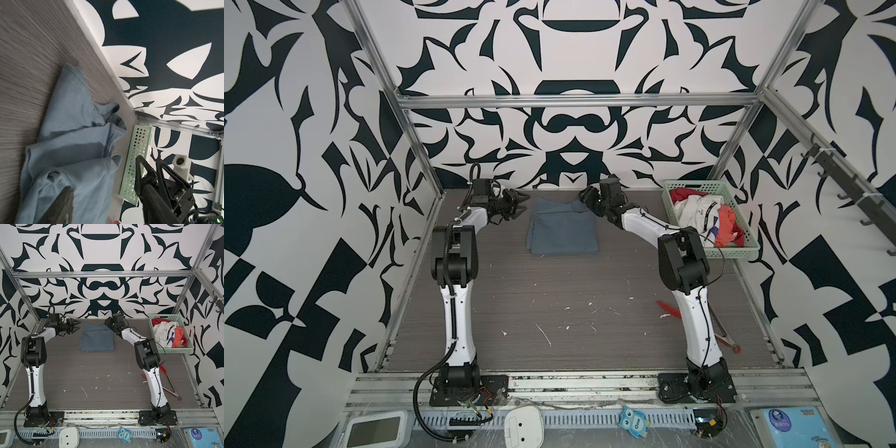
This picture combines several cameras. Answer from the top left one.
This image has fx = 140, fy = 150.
Question: Would the tool's pointing direction hit within 1 inch of the rumpled blue-grey cloth at <75, 125>? Return a boolean.
Answer: False

Question: What's the remaining forward stroke to the rumpled blue-grey cloth at <75, 125>?
Answer: For the fingertips to be even with the rumpled blue-grey cloth at <75, 125>, the arm must advance 4.0 inches.

